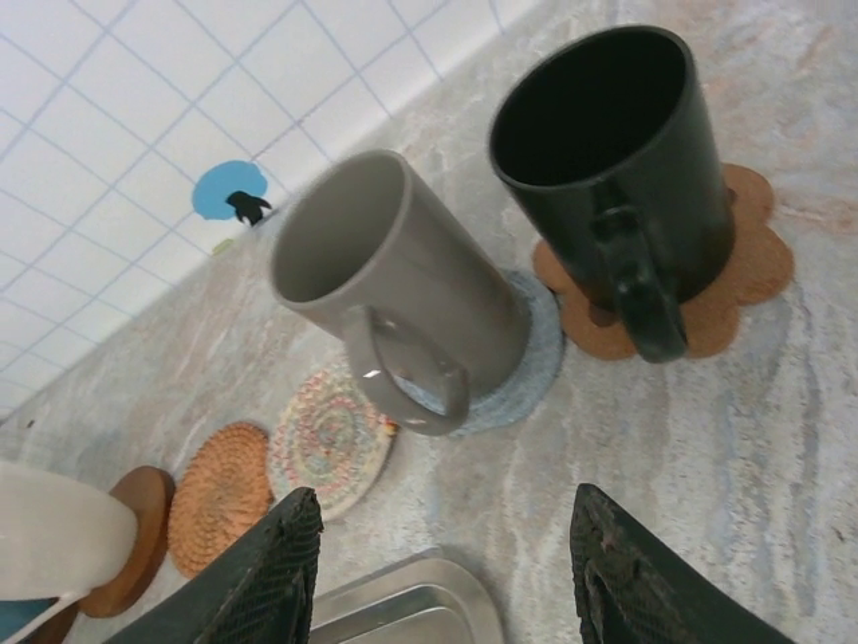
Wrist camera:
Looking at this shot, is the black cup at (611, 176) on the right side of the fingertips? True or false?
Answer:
true
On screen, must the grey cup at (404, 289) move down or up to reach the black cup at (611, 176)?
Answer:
up
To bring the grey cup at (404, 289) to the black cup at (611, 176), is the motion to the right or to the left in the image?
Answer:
right
